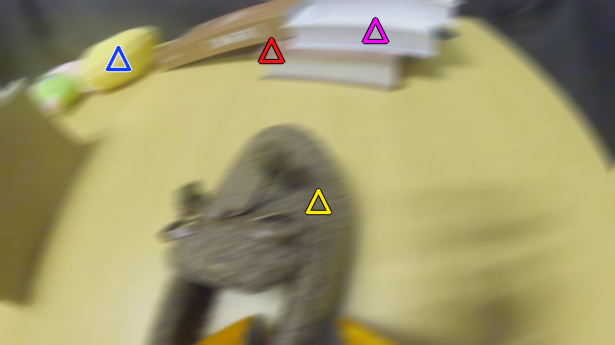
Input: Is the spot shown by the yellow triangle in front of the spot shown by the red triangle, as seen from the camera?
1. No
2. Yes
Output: 2
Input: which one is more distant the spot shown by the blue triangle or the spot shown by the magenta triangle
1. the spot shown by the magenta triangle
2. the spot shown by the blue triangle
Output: 2
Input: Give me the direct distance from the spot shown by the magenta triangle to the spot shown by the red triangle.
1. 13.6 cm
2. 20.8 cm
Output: 1
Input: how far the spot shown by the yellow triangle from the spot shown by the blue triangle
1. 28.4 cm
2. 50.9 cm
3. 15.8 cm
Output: 2
